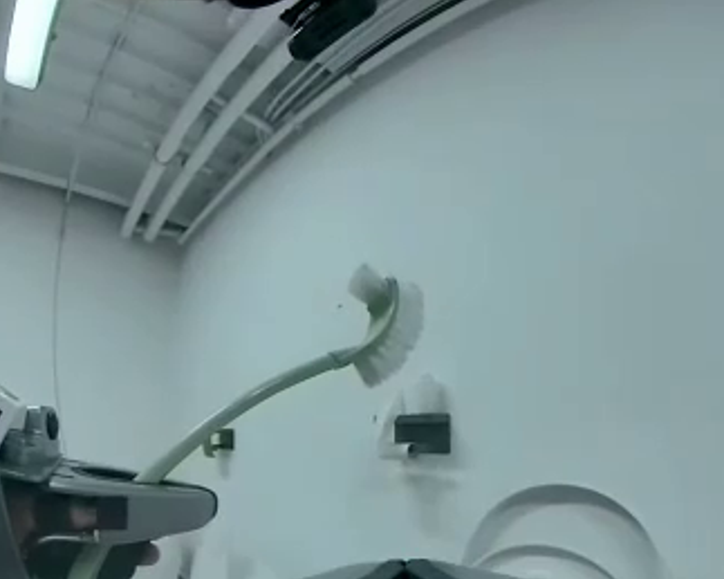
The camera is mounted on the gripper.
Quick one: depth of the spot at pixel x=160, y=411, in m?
It's about 2.080 meters away.
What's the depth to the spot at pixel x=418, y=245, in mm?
Depth: 948 millimeters.
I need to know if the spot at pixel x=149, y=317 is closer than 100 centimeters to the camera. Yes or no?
no
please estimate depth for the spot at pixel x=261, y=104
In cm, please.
The camera is 165.5 centimeters from the spot at pixel x=261, y=104.
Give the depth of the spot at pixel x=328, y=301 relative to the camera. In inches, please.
Roughly 45.4 inches.
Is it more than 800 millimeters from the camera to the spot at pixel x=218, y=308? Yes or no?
yes
